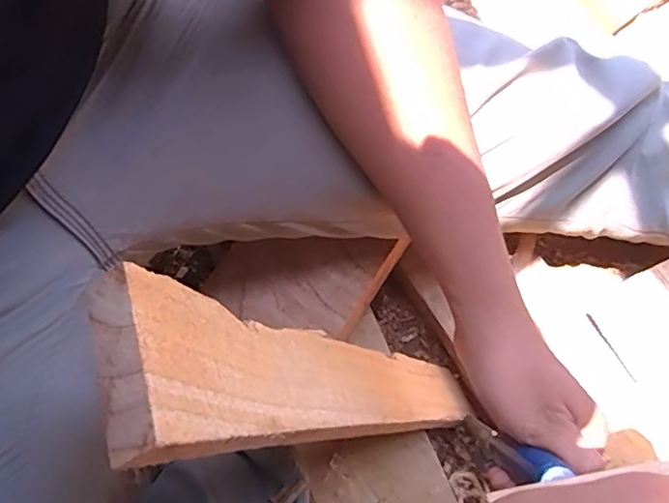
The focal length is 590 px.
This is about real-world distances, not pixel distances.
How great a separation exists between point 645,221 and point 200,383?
0.402 metres

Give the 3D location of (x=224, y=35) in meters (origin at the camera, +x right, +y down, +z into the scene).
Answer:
(-0.065, -0.128, 0.348)

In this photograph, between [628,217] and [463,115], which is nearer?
[463,115]

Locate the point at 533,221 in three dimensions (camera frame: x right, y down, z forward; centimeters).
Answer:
(15.6, -2.4, 46.0)

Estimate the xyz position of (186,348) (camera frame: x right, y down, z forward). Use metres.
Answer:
(-0.060, 0.040, 0.239)

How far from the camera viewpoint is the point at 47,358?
0.970ft

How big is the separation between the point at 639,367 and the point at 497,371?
0.243 meters

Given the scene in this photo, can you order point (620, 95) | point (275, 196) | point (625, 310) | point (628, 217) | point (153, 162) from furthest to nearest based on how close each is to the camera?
1. point (625, 310)
2. point (628, 217)
3. point (620, 95)
4. point (275, 196)
5. point (153, 162)

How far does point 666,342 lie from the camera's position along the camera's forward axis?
1.666 ft

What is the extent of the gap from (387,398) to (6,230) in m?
0.247

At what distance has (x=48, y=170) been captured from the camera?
0.296 meters

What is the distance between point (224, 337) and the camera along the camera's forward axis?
0.267m

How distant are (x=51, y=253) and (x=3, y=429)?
0.289 ft

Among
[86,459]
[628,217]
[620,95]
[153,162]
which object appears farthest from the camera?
[628,217]

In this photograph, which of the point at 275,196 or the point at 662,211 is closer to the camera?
the point at 275,196

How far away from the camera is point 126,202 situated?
0.332m

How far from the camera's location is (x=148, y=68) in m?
0.329

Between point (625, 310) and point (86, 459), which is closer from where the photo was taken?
point (86, 459)

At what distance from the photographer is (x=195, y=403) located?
0.751ft

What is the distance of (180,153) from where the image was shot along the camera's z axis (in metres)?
0.340

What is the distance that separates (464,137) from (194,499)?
29.0 cm

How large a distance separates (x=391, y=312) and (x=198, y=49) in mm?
317

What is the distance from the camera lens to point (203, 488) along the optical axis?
399 millimetres
